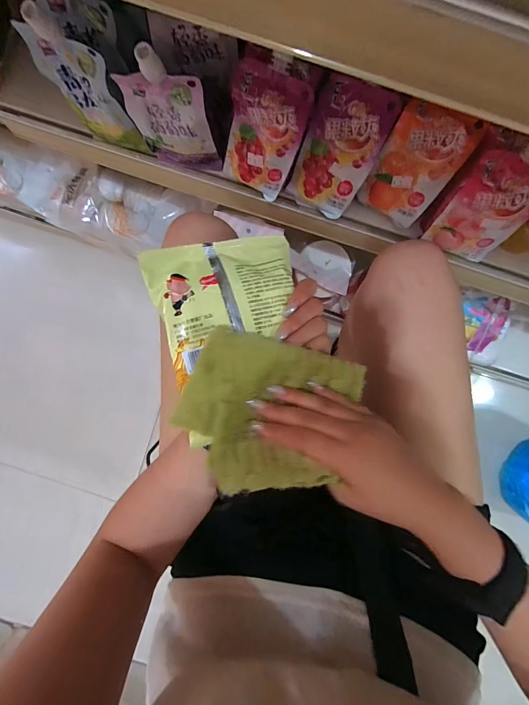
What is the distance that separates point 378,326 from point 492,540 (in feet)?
0.714

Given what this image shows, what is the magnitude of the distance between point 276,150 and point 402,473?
334mm

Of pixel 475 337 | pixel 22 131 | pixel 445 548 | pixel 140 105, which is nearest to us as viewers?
pixel 445 548

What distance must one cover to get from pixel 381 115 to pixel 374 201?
8.7cm

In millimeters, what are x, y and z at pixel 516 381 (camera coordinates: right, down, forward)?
(603, 68, 803)

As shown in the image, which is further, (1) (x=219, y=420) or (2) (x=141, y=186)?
(2) (x=141, y=186)

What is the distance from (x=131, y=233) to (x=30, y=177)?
229mm

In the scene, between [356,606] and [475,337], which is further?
[475,337]

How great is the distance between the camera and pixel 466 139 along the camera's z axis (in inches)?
12.83

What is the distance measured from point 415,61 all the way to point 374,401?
0.293 m

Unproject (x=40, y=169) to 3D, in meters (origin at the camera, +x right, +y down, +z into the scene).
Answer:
(-0.407, -0.333, 0.610)

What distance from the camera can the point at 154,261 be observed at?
0.303 metres

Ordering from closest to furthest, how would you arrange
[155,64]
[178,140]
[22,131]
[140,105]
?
[155,64], [140,105], [178,140], [22,131]

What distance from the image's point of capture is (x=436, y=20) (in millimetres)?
146

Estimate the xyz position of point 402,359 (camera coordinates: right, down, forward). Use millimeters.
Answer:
(149, 7, 362)

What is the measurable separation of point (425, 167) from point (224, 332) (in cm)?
28.5

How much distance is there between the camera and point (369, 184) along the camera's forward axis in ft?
1.272

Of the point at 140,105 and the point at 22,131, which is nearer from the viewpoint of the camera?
the point at 140,105

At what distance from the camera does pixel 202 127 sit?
342mm

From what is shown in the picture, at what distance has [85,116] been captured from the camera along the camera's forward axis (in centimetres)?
37.6

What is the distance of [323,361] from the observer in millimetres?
285

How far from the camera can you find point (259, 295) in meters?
0.302

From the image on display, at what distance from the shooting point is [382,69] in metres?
0.166
